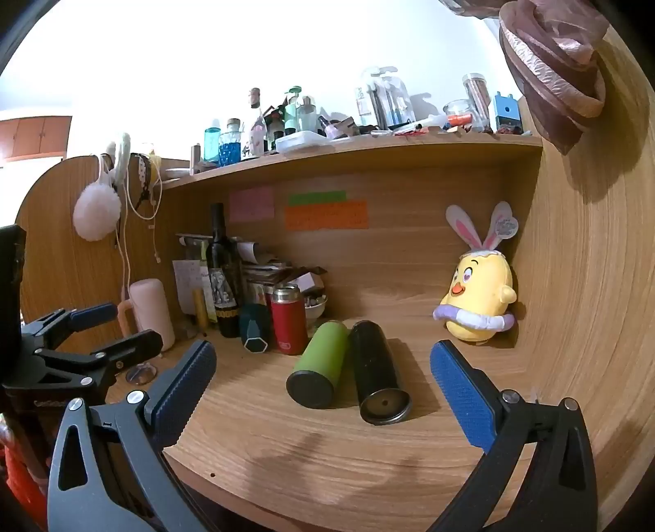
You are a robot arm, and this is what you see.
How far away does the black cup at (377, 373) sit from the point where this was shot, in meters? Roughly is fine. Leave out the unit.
0.29
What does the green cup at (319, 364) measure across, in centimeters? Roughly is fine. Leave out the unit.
6
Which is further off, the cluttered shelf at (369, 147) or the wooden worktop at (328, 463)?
cluttered shelf
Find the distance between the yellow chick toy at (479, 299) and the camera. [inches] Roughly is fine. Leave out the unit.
15
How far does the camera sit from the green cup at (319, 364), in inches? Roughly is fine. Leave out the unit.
13
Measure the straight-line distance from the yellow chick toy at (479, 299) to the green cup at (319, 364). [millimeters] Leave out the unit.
290
